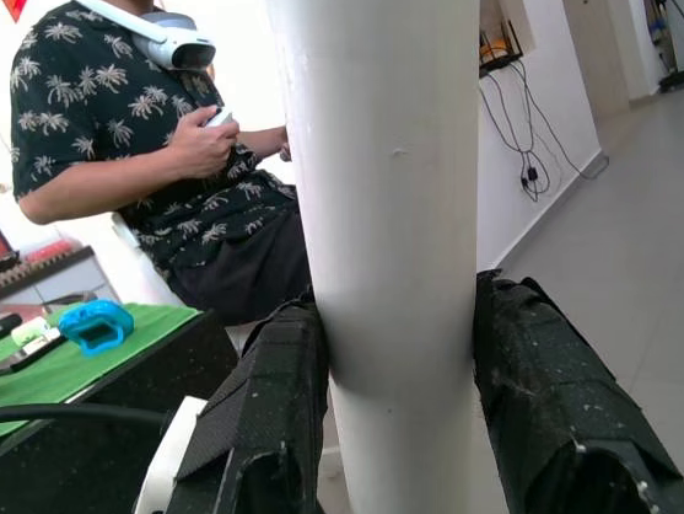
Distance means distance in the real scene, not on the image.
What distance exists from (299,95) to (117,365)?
18.71 inches

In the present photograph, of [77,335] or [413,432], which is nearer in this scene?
[413,432]

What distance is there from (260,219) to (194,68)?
0.405m

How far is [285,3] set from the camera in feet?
0.237

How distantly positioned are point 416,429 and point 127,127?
1.068 m

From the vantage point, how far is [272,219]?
1008 millimetres

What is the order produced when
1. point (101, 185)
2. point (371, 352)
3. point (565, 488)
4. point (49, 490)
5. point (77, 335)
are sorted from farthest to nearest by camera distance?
point (101, 185) > point (77, 335) > point (49, 490) > point (371, 352) > point (565, 488)

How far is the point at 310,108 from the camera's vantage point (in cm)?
7.6

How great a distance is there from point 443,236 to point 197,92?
117.1 cm

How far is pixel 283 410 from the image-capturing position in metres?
0.066

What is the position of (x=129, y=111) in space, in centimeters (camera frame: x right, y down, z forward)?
(-43.0, -29.5, 101.6)

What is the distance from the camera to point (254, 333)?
100 millimetres

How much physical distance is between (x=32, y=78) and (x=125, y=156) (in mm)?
208

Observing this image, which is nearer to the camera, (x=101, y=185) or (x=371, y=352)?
(x=371, y=352)

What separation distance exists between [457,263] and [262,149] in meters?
1.131

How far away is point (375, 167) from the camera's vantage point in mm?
73

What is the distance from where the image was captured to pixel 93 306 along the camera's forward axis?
589mm

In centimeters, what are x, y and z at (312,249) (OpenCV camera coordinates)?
(-0.5, -0.1, 9.1)

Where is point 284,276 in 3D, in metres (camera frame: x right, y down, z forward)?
(-0.112, 0.037, 0.984)

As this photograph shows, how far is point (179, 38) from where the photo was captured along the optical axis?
3.448ft

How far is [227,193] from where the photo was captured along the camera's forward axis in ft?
3.429

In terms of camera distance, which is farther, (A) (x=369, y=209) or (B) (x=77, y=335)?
(B) (x=77, y=335)

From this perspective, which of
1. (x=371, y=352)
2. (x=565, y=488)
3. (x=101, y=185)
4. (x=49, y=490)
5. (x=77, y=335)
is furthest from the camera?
(x=101, y=185)
